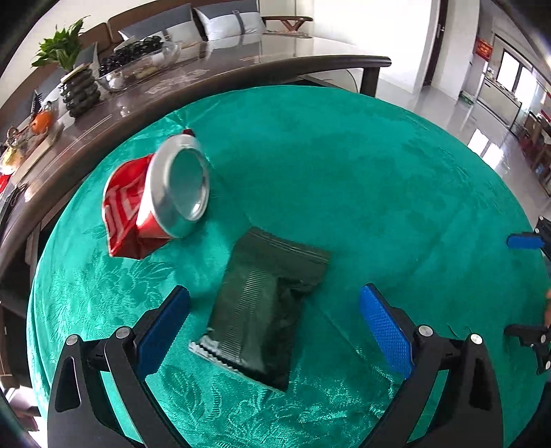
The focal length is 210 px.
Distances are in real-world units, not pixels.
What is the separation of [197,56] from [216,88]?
1.017ft

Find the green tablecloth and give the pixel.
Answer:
[379,193]

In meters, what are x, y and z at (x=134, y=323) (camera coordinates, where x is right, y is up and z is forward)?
(-0.089, -0.058, 0.102)

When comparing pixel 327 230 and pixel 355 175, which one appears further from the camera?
pixel 355 175

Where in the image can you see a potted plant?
(69, 69)

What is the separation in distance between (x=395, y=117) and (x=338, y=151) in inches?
5.90

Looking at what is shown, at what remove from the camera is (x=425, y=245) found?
12.7 centimetres

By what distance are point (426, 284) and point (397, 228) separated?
46 millimetres

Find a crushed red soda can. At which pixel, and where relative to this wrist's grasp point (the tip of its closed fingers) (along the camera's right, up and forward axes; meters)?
[155, 200], offset (-0.061, 0.050, -0.036)

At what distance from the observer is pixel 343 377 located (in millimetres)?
87

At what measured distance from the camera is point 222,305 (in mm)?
99

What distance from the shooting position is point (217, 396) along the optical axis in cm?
8.3

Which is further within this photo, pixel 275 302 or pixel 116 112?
pixel 116 112

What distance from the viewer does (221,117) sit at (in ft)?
0.720

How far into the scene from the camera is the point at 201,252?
5.06 inches

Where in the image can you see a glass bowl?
(143, 61)

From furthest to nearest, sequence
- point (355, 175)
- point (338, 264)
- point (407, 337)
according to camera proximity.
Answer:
point (355, 175), point (338, 264), point (407, 337)

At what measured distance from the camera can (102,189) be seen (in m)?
0.168

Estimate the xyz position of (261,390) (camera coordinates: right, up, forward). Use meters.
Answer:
(-0.007, -0.081, 0.085)

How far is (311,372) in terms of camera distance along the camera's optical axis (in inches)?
3.54

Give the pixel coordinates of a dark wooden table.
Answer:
(212, 69)

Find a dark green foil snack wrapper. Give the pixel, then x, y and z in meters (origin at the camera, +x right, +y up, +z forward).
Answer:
(264, 311), at (-0.005, -0.037, 0.093)

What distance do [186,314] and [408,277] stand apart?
0.451 ft
